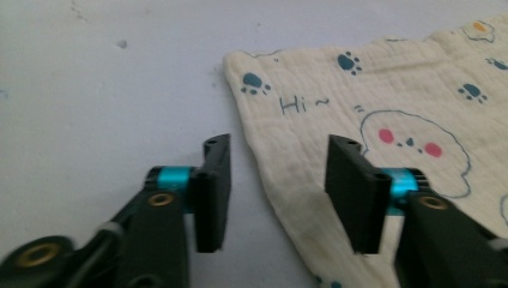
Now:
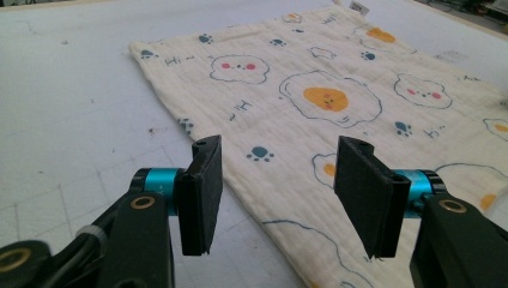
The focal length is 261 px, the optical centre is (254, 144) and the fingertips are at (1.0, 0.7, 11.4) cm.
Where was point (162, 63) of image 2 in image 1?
[275, 107]
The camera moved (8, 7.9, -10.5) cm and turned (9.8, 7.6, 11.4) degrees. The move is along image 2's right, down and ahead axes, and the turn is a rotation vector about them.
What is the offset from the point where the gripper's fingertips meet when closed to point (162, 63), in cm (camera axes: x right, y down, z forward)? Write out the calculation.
Match in image 1: (275, 107)
Lens distortion: small
Corrected for the turn = (275, 107) rotated by (-9.8, -7.6, -11.4) degrees = (237, 152)
Shift in y = 152 - 63 = 89 px
Pixels from centre = 152 - 144 = 8 px
Depth = (focal length × move down - pixels from centre × move ahead) / shift = (261 × 7.9 - 8 × (-10.5)) / 89 = (2061.9 - (-84)) / 89 = 2145.9 / 89 = 24.1 cm
Right of the camera = (x - centre x) × depth / focal length = (162 - 254) × 24.1 / 261 = -8.5 cm
Down from the camera = (y - centre y) × depth / focal length = (63 - 144) × 24.1 / 261 = -7.5 cm
Offset = (right, down, depth) - fingertips = (-8.5, -7.5, 24.1) - (1.0, 0.7, 11.4) = (-9.5, -8.2, 12.7) cm
Is that point where the fingertips would close? no
